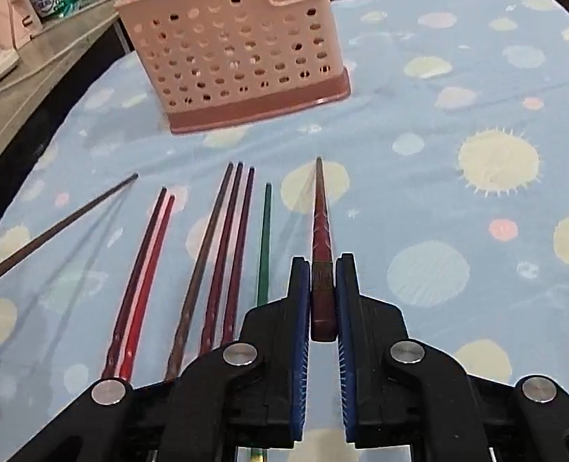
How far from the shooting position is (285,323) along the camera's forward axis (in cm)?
9.0

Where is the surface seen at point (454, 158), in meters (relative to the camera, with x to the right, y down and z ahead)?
(0.125, -0.051, 0.292)

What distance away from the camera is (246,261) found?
0.947 feet

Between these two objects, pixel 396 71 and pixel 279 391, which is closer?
pixel 279 391

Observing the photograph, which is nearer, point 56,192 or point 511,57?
point 511,57

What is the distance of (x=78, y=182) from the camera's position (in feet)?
1.34

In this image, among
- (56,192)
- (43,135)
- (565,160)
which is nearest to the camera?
(565,160)

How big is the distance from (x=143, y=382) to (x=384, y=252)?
0.17m

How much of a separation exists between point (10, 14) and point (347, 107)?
0.73 meters

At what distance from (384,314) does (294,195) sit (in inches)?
8.94

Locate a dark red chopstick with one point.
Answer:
(320, 227)

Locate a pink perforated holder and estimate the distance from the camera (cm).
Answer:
[233,49], 34.2 cm

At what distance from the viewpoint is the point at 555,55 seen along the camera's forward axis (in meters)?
0.33

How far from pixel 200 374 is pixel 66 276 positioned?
308 mm

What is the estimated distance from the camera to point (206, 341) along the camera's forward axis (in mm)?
254

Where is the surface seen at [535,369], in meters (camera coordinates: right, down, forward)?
(0.126, 0.077, 0.186)

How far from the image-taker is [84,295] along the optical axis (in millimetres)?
309

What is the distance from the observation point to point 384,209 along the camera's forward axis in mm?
283

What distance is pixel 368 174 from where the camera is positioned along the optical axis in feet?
1.01
